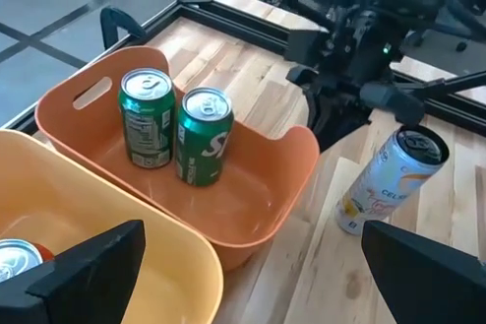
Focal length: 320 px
On a slide of this picture viewed from its printed side, which way from the silver soda can at x=411, y=157 is the green can at x=206, y=114, left or right?
[A] right [B] left
B

Pick the item nearer the photo's right edge: the silver soda can at x=411, y=157 or the green can at x=206, y=114?
[A] the silver soda can [B] the green can
A

